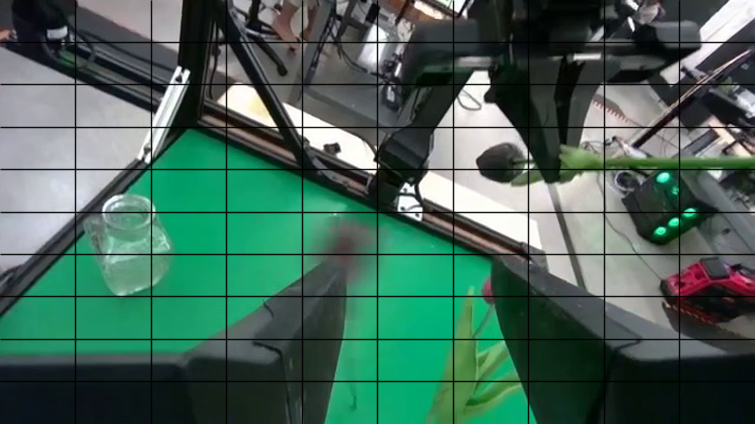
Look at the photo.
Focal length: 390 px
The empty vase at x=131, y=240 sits 38 centimetres from the gripper's fingertips.
